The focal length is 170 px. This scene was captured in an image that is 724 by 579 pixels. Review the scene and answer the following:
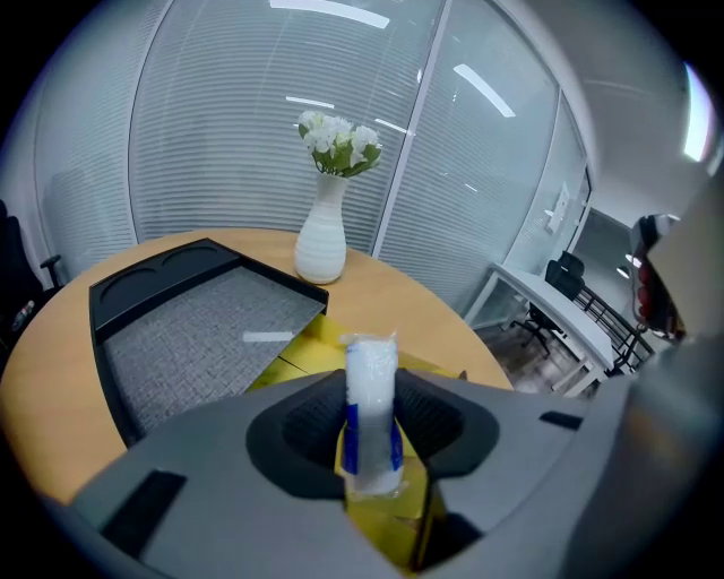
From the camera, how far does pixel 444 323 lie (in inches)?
12.75

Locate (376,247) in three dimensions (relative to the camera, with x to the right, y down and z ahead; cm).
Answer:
(5.5, -18.7, 74.3)

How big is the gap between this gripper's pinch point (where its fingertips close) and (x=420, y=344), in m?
0.17

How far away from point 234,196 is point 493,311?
218.2cm

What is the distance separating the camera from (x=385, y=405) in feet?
0.30

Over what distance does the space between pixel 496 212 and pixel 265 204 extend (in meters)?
1.19

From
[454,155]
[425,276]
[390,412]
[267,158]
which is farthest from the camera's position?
[425,276]

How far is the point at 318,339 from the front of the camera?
21.3 cm

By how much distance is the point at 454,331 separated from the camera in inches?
12.10

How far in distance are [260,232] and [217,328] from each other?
0.53 metres

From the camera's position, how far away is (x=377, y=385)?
0.304ft

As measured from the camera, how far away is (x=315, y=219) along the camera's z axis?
0.28m

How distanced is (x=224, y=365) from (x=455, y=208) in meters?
0.97

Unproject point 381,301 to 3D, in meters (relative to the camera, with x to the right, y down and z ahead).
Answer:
(0.036, 0.025, 0.341)

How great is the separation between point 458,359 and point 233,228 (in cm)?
74.5

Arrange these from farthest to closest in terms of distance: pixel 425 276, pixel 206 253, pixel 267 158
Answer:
pixel 425 276 → pixel 267 158 → pixel 206 253

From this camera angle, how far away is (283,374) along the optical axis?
15.9 cm

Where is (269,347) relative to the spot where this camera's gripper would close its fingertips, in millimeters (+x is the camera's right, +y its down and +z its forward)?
(-85, -5, 16)

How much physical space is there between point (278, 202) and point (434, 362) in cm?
66.9

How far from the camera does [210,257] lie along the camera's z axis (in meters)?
0.19

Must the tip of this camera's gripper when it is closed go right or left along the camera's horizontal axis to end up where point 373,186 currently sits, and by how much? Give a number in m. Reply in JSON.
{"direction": "right", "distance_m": 0.032}

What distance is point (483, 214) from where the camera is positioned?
2.654ft

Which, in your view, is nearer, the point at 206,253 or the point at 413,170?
the point at 206,253

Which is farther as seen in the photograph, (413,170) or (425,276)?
(425,276)

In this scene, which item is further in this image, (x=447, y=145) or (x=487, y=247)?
(x=487, y=247)

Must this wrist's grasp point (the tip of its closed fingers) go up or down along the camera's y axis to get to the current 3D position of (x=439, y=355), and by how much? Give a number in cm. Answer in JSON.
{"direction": "down", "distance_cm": 5.1}

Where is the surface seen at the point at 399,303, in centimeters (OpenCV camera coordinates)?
(7.6, 3.1, 35.0)
